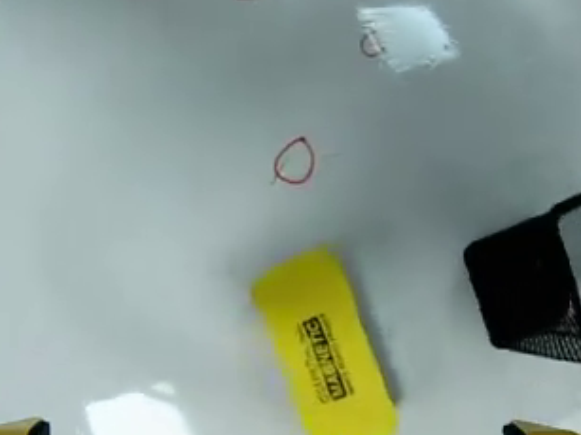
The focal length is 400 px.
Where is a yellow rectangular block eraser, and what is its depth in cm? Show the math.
Location: (301, 295)
Edge pixels: (284, 370), (365, 337)
Size in the image = sqrt((365 - 284)**2 + (370 - 337)**2) = 87 px
True size ~ 4.5 cm
Depth = focal length * true size / size in the image = 400 * 4.5 / 87 = 20.7 cm
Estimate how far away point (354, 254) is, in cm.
23.6
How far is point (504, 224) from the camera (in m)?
0.239
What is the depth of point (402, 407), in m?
0.223
